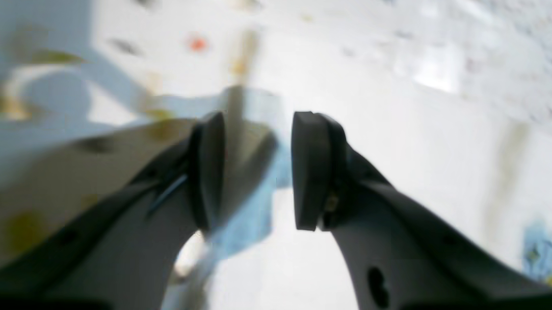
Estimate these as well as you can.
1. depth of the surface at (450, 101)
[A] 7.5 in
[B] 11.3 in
A
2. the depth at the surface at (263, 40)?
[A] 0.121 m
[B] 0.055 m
A
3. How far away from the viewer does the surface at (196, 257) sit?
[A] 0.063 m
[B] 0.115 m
B
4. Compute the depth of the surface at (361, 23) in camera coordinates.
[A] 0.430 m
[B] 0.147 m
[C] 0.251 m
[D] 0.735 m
B
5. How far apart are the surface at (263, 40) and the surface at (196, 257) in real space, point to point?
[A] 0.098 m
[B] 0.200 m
A
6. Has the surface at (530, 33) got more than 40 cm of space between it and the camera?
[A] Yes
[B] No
B
